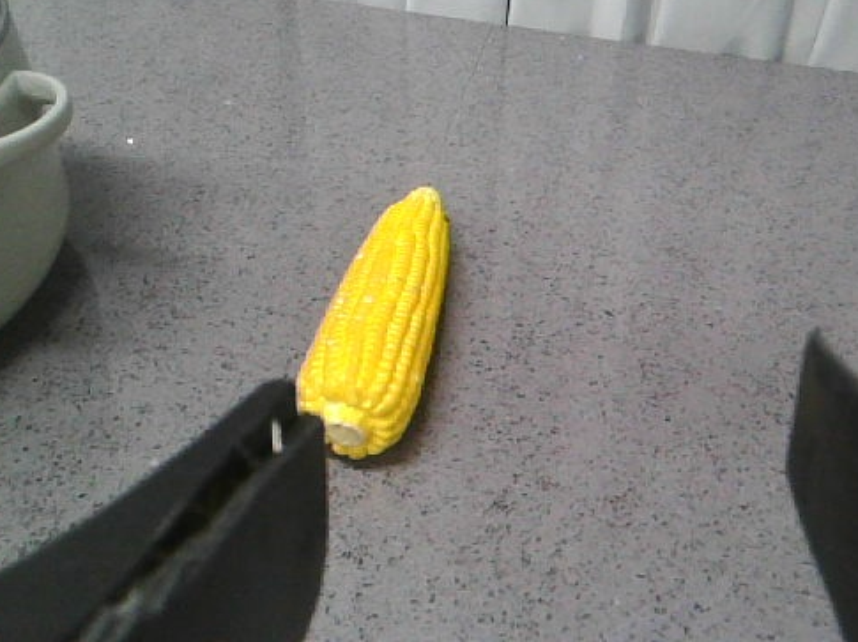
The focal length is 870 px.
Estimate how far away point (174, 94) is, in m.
0.621
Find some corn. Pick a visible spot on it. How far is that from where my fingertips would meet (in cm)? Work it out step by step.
Where the fingertips would meet: pixel (558, 436), depth ≈ 11.7 cm
Corn: pixel (367, 359), depth ≈ 36.5 cm
Forward = object depth - fingertip depth = 36.5 - 11.7 = 24.8 cm
Right of the fingertips ≈ -7.4 cm
Down from the fingertips ≈ 3.6 cm
Total distance = √(forward² + right² + down²) = √(24.8² + (-7.4)² + 3.6²) = 26.1 cm
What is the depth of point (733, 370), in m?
0.448
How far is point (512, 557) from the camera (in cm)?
34.9
